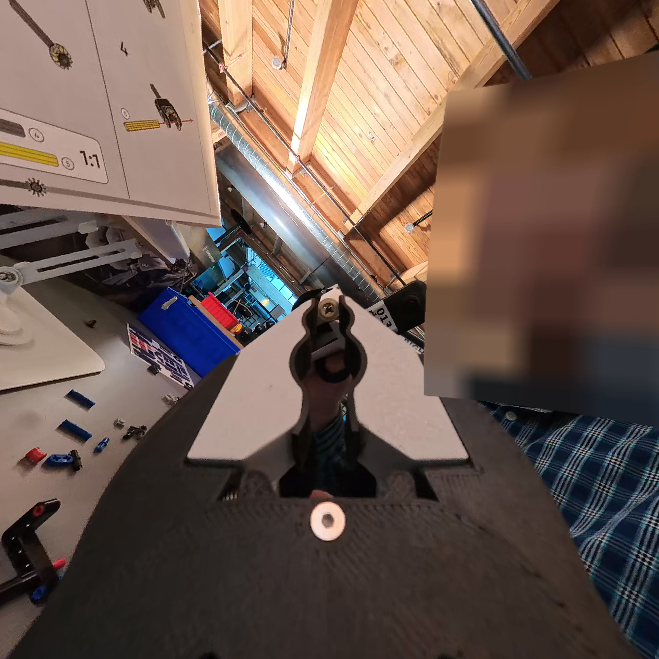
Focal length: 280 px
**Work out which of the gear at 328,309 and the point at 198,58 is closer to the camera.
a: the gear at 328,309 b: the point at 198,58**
a

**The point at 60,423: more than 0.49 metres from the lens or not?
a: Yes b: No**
b

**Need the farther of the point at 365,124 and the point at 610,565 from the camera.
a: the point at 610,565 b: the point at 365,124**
b

